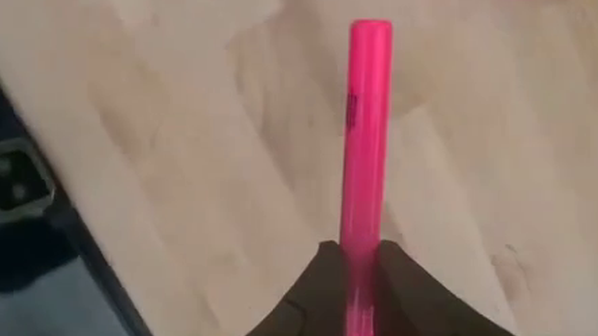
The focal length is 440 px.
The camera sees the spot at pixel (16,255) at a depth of 311 millimeters.
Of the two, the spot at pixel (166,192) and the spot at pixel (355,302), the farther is the spot at pixel (166,192).
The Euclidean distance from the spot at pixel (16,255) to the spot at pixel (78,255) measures 42 millimeters.
